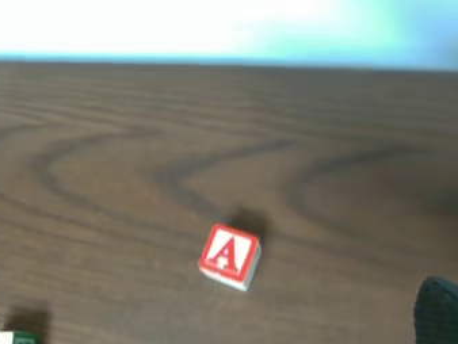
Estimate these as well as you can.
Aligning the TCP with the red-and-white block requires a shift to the right.
